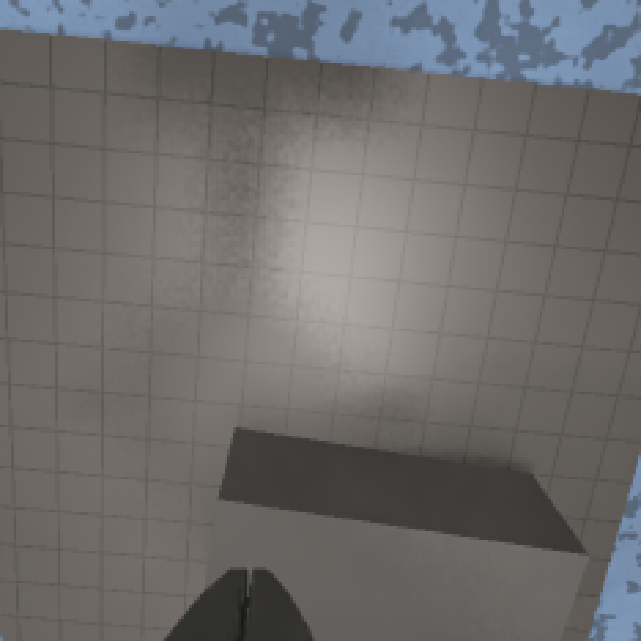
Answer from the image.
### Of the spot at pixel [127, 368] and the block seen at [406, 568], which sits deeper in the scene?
The spot at pixel [127, 368].

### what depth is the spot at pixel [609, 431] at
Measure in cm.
23.5 centimeters.

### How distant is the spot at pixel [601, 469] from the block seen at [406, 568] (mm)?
90 millimeters.

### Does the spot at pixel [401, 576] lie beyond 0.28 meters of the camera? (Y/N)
N.

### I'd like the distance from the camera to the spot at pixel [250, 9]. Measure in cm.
20.3 centimeters.

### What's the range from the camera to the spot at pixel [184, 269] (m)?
0.218 meters.

